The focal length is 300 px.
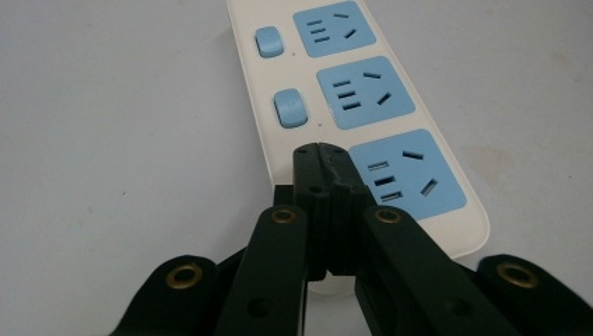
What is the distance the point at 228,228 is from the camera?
0.137 m

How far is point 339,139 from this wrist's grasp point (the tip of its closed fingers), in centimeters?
2.2

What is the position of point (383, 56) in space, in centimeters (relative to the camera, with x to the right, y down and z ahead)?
(4.0, -5.1, 14.0)

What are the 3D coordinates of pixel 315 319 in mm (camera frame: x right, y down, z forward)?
(7, 59, 118)

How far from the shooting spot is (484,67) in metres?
0.171

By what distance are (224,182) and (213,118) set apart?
40mm

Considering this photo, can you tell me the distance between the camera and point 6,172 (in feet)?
0.509

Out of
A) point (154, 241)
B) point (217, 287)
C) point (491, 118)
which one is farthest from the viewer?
point (491, 118)

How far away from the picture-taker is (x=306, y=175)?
0.087m

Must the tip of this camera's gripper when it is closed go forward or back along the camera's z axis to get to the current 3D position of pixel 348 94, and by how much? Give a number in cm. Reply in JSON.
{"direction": "forward", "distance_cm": 1.9}

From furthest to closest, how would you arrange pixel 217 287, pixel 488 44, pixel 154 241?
pixel 488 44 > pixel 154 241 > pixel 217 287

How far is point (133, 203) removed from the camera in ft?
0.473

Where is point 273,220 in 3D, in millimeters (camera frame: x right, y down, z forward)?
(-5, 12, 71)

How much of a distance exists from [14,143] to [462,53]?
256mm

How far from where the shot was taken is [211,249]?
0.133 meters

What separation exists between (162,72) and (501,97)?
0.631ft

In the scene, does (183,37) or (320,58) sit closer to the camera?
(320,58)

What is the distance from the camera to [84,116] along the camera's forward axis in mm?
170

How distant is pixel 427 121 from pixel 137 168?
13.8 cm

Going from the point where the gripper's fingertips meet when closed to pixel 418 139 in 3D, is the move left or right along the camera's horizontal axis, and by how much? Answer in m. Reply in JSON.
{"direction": "right", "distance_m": 0.038}

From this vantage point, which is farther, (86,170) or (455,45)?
(455,45)

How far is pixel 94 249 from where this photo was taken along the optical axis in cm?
13.5

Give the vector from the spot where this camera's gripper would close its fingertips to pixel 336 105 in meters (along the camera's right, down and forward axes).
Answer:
(0.007, -0.034, 0.015)

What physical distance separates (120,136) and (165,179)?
40mm

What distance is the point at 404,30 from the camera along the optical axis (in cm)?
18.7

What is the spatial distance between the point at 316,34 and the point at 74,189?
5.59 inches

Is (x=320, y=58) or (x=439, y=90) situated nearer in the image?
(x=320, y=58)
